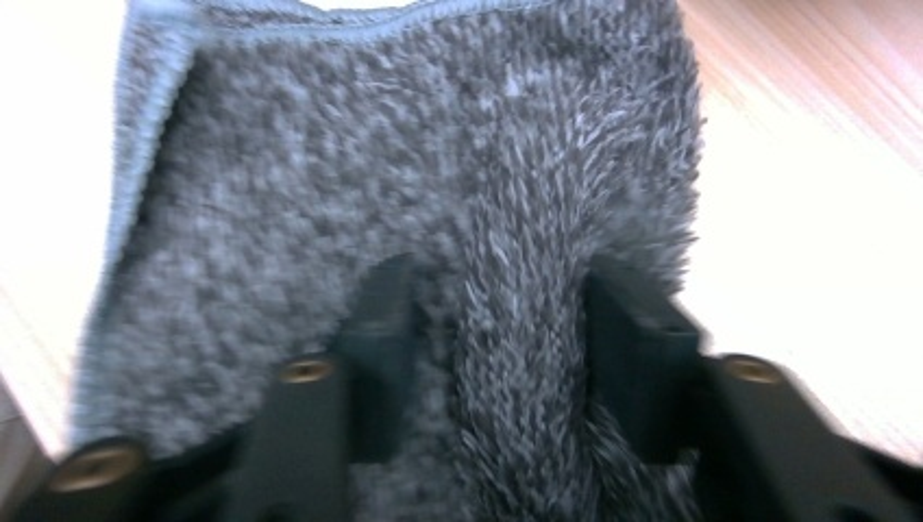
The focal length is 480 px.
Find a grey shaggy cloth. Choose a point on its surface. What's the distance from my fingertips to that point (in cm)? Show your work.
Where the fingertips would meet: at (498, 288), depth ≈ 11.2 cm
Grey shaggy cloth: at (462, 133), depth ≈ 10.8 cm
Ahead = object depth − fingertip depth = 10.8 − 11.2 = -0.4 cm
Right of the fingertips ≈ -0.8 cm
Down from the fingertips ≈ -3.6 cm
Total distance = √(ahead² + right² + down²) = √((-0.4)² + (-0.8)² + (-3.6)²) = 3.7 cm
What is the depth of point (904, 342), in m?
0.11
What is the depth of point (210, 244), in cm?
10.6
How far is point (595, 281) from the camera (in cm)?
8.9
